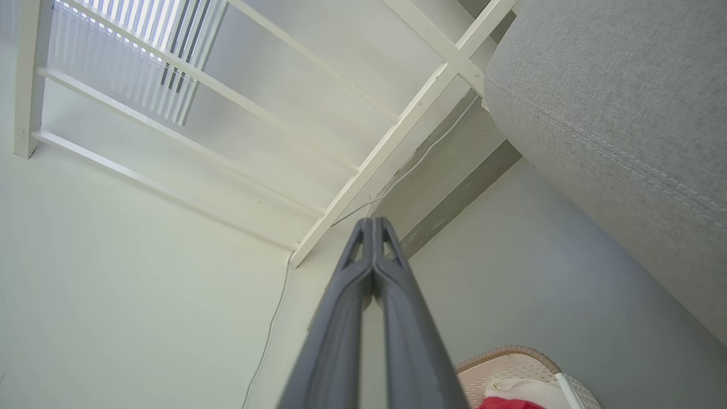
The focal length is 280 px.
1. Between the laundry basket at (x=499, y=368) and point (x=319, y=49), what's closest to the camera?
The laundry basket at (x=499, y=368).
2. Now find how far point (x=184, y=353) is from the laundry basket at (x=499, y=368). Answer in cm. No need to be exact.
91 centimetres.
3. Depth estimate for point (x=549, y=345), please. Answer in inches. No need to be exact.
17 inches.
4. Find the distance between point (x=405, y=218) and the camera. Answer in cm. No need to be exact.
84 centimetres.
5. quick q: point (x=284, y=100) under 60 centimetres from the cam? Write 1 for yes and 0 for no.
0
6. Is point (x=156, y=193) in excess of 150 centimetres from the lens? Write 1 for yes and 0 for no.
0
